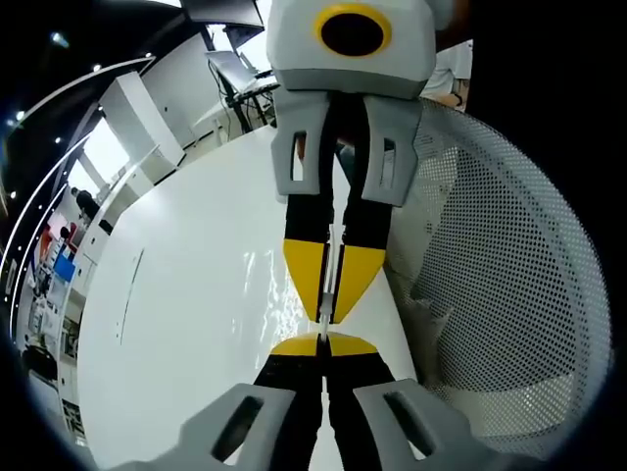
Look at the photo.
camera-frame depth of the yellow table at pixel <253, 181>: Not visible.
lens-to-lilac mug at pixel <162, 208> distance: Not in this picture.
